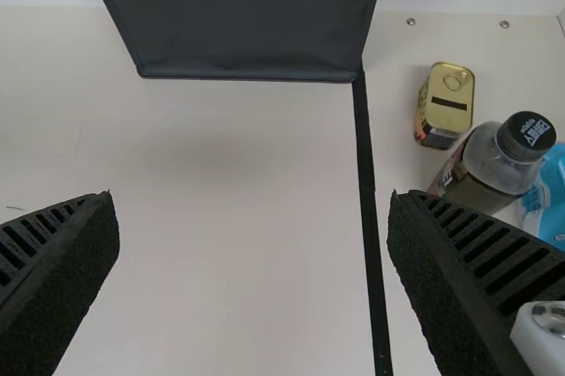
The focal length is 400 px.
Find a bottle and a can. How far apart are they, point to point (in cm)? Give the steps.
Bottle: at (490, 170), depth: about 34.5 cm
Can: at (446, 96), depth: about 48.1 cm
Gap in the image plane: about 9.4 cm
Depth gap = 48.1 - 34.5 = 13.6 cm
Distance = sqrt(gap in the image plane^2 + depth gap^2) = sqrt(9.4^2 + 13.6^2) = 16.5 cm
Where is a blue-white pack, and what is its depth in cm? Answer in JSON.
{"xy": [562, 207], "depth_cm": 41.3}
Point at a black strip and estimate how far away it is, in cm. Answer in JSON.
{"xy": [383, 349], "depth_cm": 40.3}
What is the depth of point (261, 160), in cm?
49.3
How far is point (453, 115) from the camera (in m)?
0.469
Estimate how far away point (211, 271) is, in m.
0.434
